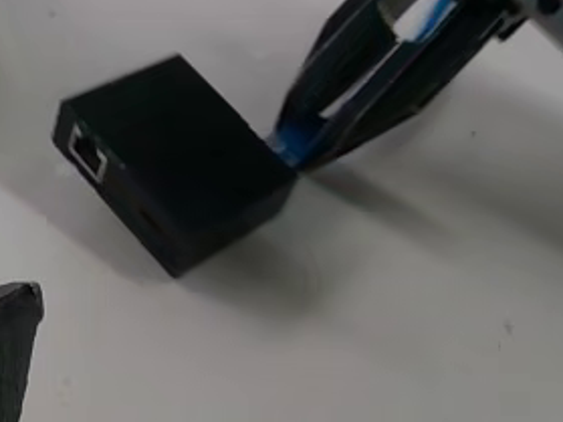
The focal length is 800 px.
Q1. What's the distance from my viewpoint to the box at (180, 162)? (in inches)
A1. roughly 9.0 inches

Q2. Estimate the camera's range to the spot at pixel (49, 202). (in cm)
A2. roughly 23.3 centimeters

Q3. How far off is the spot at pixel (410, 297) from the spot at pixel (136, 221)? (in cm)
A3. roughly 8.2 centimeters

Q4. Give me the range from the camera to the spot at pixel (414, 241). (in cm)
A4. roughly 24.6 centimeters

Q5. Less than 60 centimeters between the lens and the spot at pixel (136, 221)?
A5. yes

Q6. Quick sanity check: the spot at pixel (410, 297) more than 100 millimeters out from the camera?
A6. yes

